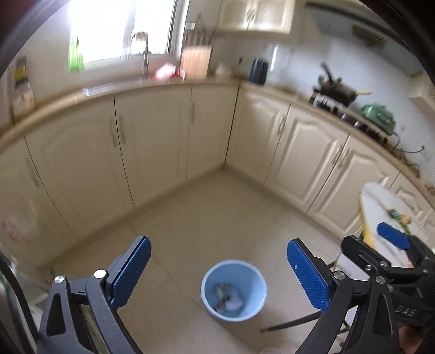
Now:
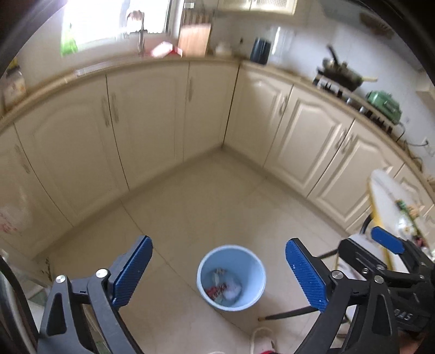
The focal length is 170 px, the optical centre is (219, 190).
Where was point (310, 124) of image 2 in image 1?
[307, 142]
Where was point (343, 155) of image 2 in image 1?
[340, 170]
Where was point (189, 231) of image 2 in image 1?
[193, 248]
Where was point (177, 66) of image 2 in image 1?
[180, 89]
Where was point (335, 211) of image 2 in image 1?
[334, 224]
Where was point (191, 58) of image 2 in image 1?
[193, 81]
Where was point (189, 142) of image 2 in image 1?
[192, 162]
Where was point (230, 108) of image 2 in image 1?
[231, 129]
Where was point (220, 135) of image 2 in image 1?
[221, 155]
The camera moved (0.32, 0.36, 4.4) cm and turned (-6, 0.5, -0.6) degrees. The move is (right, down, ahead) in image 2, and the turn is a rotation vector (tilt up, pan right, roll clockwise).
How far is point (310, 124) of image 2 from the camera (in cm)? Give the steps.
Match in image 1: (307, 142)
Lens distortion: too large to triangulate
Depth by eye ~ 83.2 cm
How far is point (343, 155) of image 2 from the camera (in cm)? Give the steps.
Match in image 1: (340, 170)
Lens distortion: too large to triangulate
Depth by eye ~ 77.4 cm
